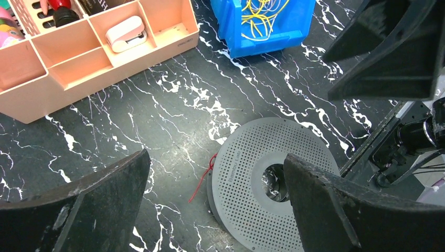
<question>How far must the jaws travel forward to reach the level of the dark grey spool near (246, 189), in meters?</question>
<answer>0.05 m.</answer>
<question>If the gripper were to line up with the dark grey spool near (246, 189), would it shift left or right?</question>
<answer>Right.</answer>
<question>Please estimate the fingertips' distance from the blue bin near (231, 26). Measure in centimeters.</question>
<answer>30 cm.</answer>
